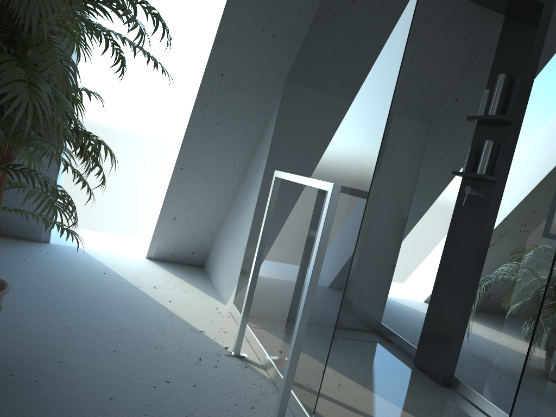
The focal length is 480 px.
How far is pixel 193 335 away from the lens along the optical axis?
231 centimetres

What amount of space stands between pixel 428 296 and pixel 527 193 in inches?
32.4

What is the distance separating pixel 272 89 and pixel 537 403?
1.96 metres

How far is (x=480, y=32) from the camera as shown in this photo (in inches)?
103

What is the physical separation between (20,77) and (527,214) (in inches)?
82.0

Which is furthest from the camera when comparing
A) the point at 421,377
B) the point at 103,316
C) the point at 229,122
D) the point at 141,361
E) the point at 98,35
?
the point at 229,122

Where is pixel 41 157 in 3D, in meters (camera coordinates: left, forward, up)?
(0.66, 1.33, 0.14)

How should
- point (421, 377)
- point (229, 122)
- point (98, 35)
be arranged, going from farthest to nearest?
point (229, 122)
point (421, 377)
point (98, 35)

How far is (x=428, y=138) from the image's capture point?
9.96 ft

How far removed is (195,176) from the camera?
122 inches

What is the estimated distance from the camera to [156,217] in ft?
11.4

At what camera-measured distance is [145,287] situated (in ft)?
9.48

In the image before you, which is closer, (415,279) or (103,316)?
(103,316)

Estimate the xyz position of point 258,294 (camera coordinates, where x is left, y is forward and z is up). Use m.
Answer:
(0.10, 2.41, -0.43)

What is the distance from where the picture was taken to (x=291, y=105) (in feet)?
8.24

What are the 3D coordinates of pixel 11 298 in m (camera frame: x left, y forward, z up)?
(1.24, 2.24, -0.42)

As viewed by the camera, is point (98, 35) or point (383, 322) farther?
point (383, 322)

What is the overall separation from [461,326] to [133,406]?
162cm

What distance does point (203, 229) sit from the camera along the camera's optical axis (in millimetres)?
3463

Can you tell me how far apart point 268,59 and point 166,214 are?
132 centimetres

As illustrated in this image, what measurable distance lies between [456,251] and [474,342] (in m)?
0.46

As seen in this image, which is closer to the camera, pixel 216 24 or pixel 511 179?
pixel 511 179

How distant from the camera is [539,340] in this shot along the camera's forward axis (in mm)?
1260
